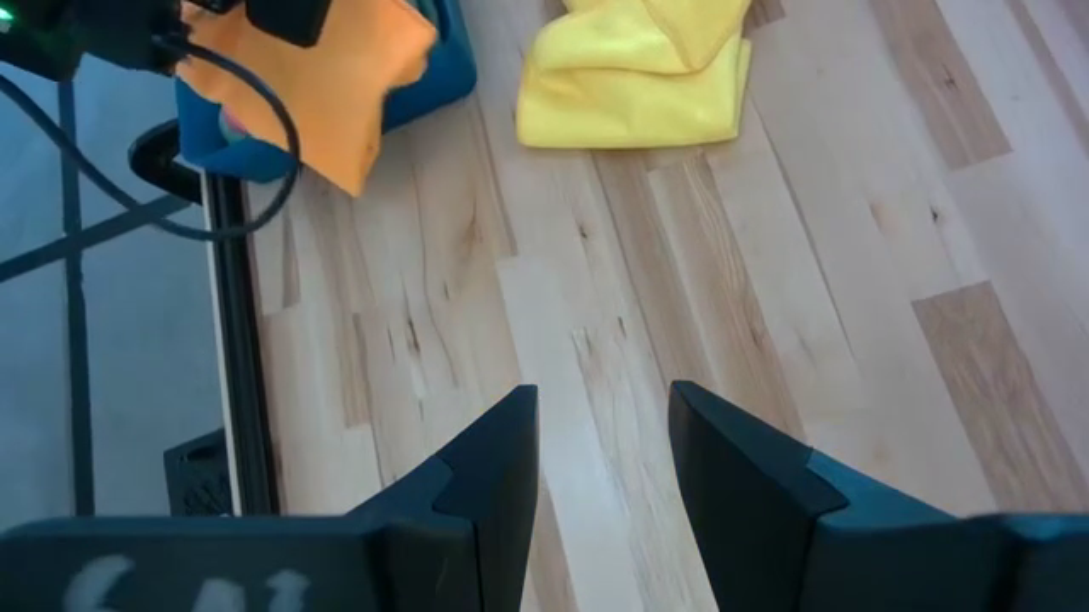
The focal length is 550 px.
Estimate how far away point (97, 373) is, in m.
1.62
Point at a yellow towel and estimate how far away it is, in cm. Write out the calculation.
Location: (637, 62)
Endpoints: (524, 73), (747, 73)
Apparent span = 747 - 524 = 223 px
Real span: about 16.2 cm
Depth = focal length * real span / apparent span = 550 * 16.2 / 223 = 40.0 cm
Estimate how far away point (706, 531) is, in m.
0.09
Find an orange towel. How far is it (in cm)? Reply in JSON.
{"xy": [330, 79], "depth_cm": 36.8}
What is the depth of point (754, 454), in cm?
7.3
